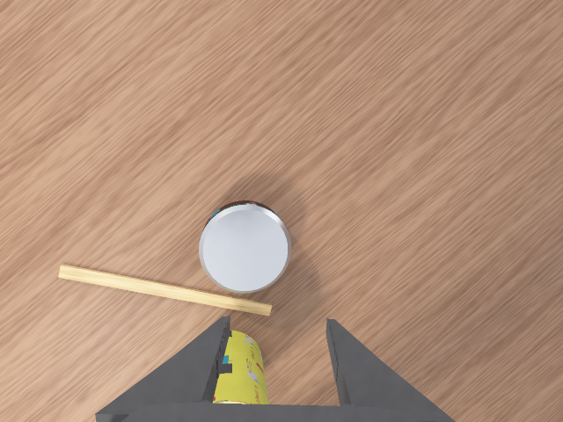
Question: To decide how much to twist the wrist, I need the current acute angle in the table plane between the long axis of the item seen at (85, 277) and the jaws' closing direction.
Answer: about 14°

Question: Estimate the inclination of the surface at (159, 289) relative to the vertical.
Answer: about 89°

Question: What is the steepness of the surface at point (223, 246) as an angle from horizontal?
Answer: about 0°

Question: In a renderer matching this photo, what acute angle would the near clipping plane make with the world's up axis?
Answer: about 77°

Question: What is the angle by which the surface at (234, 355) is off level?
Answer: about 90°

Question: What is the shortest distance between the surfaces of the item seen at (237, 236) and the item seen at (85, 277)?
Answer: about 1.8 centimetres

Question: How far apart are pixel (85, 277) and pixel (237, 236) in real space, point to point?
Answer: about 15.3 centimetres

